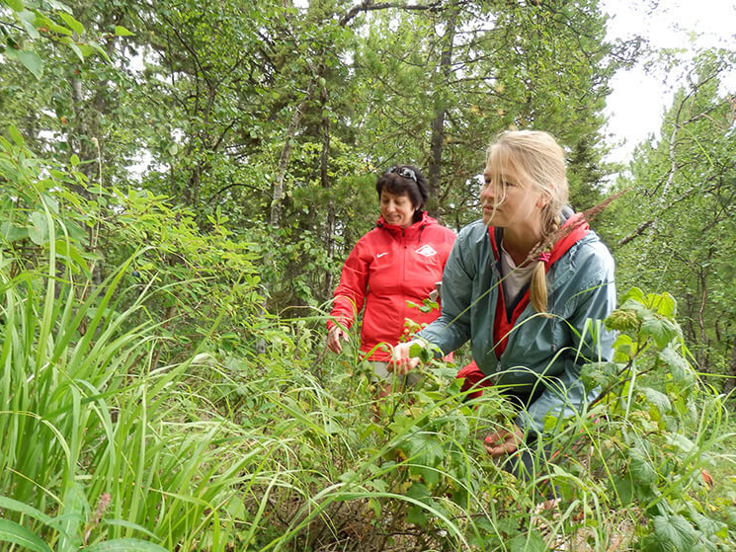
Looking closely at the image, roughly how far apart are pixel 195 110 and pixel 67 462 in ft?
17.2

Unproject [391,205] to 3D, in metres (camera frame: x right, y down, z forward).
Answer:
(0.18, -0.54, 3.16)

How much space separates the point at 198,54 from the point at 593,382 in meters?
5.67

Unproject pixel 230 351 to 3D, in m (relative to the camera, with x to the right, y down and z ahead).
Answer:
(-0.79, 0.43, 2.34)

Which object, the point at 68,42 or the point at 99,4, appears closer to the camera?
the point at 68,42

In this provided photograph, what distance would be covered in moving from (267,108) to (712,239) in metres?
8.69

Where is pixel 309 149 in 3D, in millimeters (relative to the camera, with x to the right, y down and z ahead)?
(-956, -2068, 6694)

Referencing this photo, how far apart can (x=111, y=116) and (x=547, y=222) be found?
4663 millimetres

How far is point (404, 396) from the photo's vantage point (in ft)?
3.72

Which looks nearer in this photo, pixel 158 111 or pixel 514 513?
pixel 514 513

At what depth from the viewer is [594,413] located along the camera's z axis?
101 cm

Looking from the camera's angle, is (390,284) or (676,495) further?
(390,284)

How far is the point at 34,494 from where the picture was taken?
854 millimetres

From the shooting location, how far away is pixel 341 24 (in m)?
5.59

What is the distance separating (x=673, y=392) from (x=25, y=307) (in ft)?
5.45

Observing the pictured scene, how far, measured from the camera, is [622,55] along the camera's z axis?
25.0 ft

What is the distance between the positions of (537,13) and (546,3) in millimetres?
342

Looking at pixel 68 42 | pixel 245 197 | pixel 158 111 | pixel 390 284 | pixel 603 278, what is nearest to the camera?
pixel 68 42

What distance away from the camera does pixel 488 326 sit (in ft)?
5.60

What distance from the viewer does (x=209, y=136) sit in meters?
5.21

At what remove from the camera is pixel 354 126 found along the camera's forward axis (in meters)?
9.71

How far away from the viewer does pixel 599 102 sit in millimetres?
11432

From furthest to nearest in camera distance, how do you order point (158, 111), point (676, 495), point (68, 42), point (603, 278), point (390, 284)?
point (158, 111), point (390, 284), point (603, 278), point (68, 42), point (676, 495)
